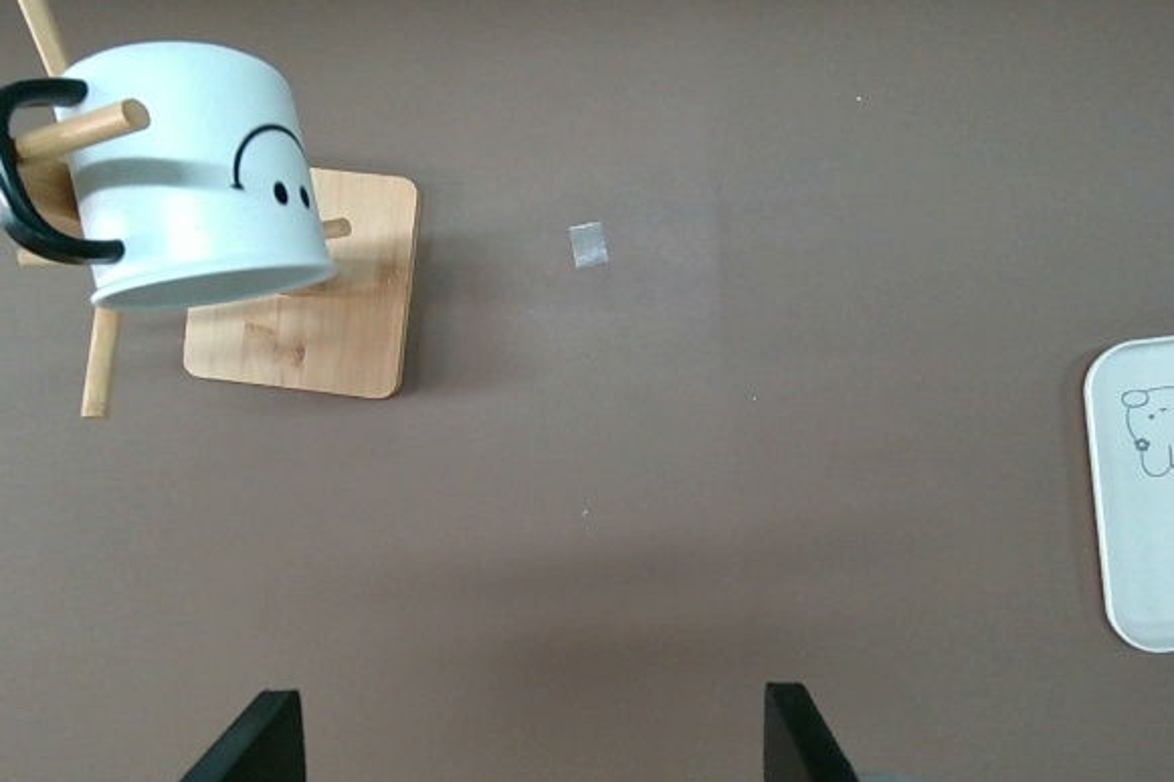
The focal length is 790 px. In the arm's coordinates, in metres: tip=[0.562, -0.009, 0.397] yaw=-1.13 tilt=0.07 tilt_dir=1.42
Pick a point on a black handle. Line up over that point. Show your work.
Black handle: at (13, 209)
Where the gripper would land: (610, 468)
Error right in the image: about -0.174 m
Error up in the image: about 0.125 m
Image right, in the arm's axes = (cos(yaw), sin(yaw)) = (cos(-1.13), sin(-1.13)) = (0.427, -0.904)
Image up, in the arm's axes = (-sin(yaw), cos(yaw)) = (0.904, 0.427)
Move = error right * image right + error up * image up = -0.174 * (0.427, -0.904) + 0.125 * (0.904, 0.427) = (0.039, 0.211) m
New position = tip + move = (0.562, -0.009) + (0.039, 0.211) = (0.601, 0.202) m
Distance to move = sqrt(0.039^2 + 0.211^2) = 0.215 m
Lined up before the move (within 0.02 m)? 0.215 >= 0.02, so no
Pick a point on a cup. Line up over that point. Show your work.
Cup: at (199, 207)
Where the gripper would land: (610, 468)
Error right in the image: about -0.133 m
Error up in the image: about 0.131 m
Image right, in the arm's axes = (cos(yaw), sin(yaw)) = (cos(-1.13), sin(-1.13)) = (0.427, -0.904)
Image up, in the arm's axes = (-sin(yaw), cos(yaw)) = (0.904, 0.427)
Move = error right * image right + error up * image up = -0.133 * (0.427, -0.904) + 0.131 * (0.904, 0.427) = (0.062, 0.176) m
New position = tip + move = (0.562, -0.009) + (0.062, 0.176) = (0.624, 0.167) m
Distance to move = sqrt(0.062^2 + 0.176^2) = 0.187 m
Lined up before the move (within 0.02 m)? 0.187 >= 0.02, so no
